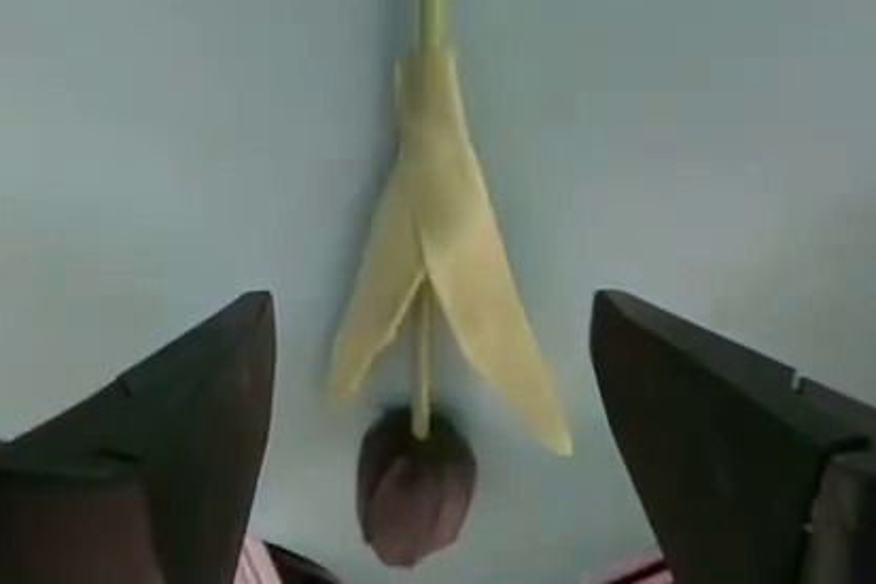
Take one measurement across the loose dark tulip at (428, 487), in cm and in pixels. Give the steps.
Physical size ≈ 3.7 cm
Opposite edges: (357, 487), (474, 487)
Apparent size = 474 − 357 = 117 px
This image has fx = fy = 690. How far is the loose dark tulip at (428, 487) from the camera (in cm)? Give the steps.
Depth = focal length × physical size / apparent size = 690 × 3.7 / 117 = 21.8 cm
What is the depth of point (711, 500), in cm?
7.5
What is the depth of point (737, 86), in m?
0.14
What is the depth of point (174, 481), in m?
0.06
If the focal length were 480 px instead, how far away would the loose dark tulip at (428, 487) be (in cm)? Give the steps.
Depth = focal length × physical size / apparent size = 480 × 3.7 / 117 = 15.2 cm
